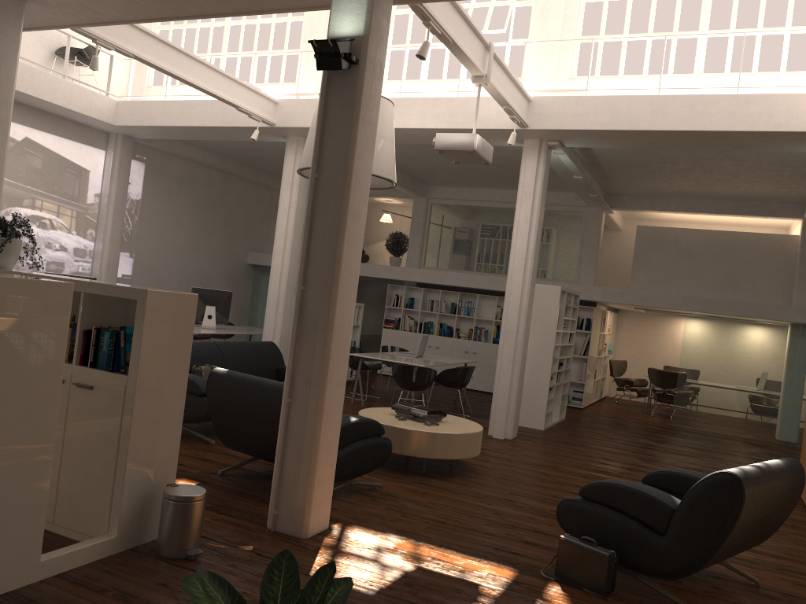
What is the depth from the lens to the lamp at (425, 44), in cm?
732.9
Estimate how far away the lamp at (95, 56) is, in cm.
929.0
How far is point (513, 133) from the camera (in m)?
10.505
